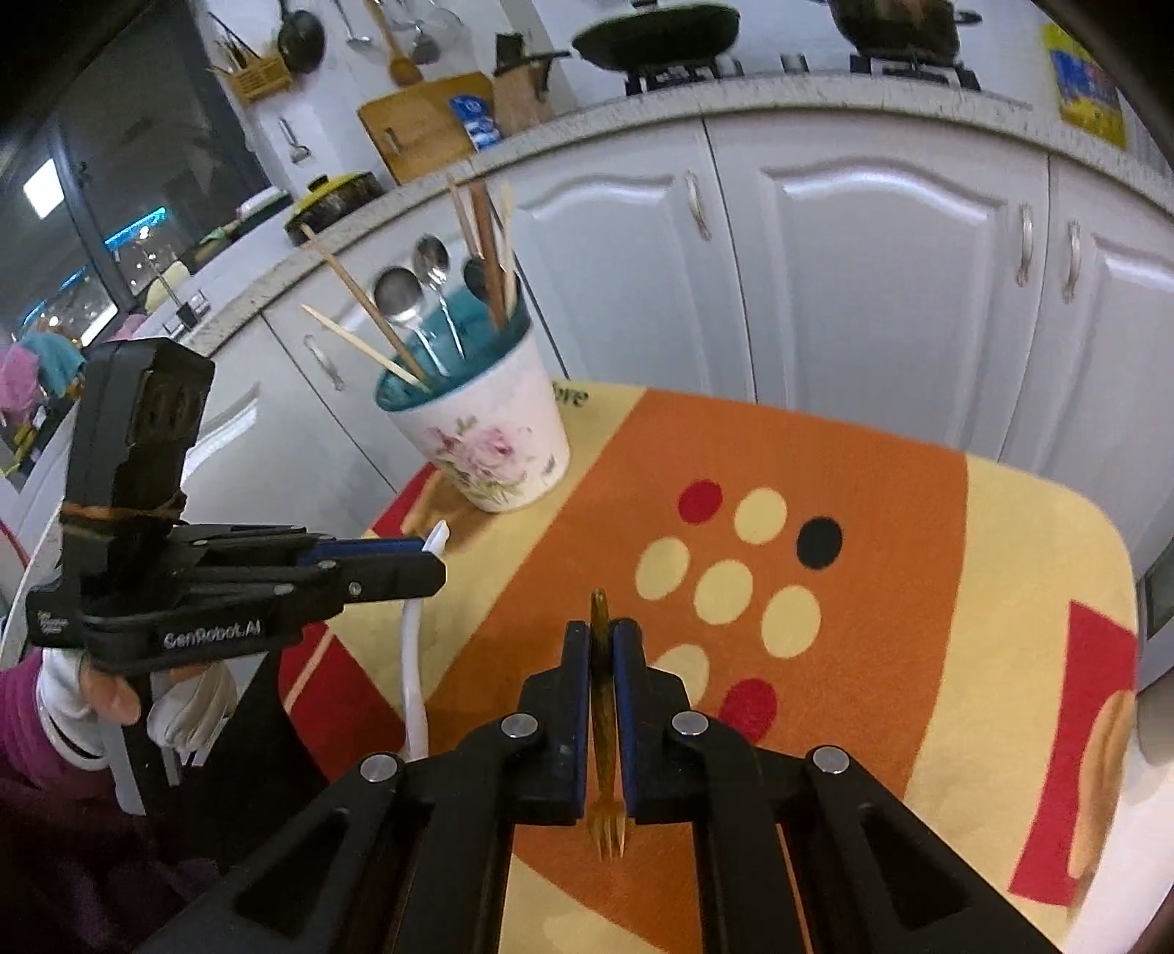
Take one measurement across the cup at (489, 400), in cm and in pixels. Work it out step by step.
Real size ≈ 9.9 cm
Opposite edges: (424, 455), (541, 358)
Size in the image = √((541 − 424)² + (455 − 358)²) = 152 px
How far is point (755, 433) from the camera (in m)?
0.30
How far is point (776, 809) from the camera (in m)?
0.06
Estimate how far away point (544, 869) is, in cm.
16.8
